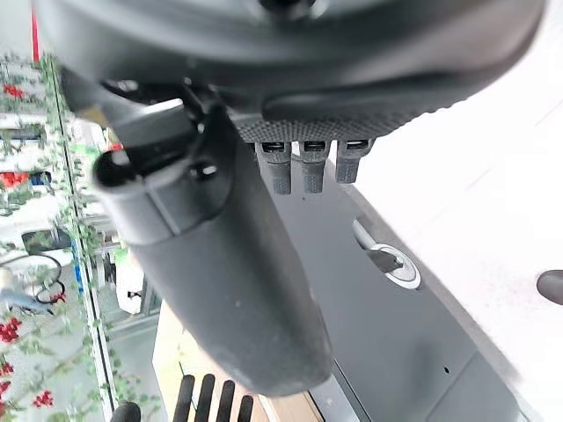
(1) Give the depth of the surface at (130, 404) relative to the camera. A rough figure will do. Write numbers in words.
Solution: twenty-four centimetres
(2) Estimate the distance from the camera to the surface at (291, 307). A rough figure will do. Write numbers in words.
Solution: eight centimetres
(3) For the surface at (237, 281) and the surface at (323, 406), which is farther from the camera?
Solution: the surface at (323, 406)
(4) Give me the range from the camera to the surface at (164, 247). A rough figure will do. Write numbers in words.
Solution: six centimetres
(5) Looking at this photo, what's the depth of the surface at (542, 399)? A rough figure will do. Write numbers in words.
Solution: forty-nine centimetres
